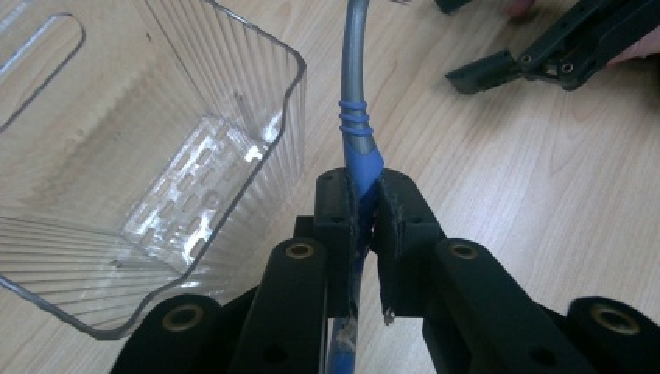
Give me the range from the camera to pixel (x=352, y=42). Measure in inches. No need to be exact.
The camera is 4 in from pixel (x=352, y=42).
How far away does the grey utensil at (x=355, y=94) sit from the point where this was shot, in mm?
Close to 94 mm.
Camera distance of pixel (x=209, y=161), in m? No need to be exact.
Roughly 0.22 m.
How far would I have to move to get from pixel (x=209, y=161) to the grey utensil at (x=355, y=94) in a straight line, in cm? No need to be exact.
About 15 cm apart.
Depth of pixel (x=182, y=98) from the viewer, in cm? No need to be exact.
The depth is 20 cm.
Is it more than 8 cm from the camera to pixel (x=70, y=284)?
yes
